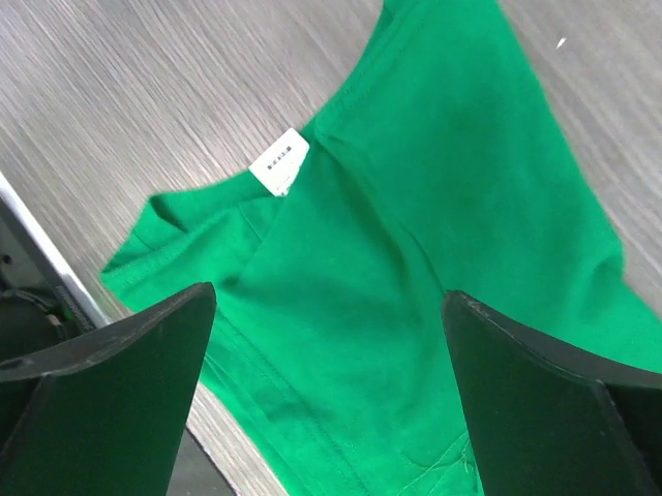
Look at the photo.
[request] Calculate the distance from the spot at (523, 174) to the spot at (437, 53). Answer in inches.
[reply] approx. 2.5 inches
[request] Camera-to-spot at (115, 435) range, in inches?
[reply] approx. 3.3 inches
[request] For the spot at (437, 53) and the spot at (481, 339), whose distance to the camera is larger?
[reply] the spot at (437, 53)
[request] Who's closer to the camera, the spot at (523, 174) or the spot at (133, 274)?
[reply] the spot at (523, 174)
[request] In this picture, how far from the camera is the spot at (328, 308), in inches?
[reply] approx. 7.9 inches
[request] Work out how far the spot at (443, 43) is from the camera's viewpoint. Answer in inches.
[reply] approx. 6.7 inches
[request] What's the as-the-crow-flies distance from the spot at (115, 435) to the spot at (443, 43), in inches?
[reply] approx. 7.0 inches
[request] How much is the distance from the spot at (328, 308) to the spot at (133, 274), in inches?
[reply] approx. 4.1 inches
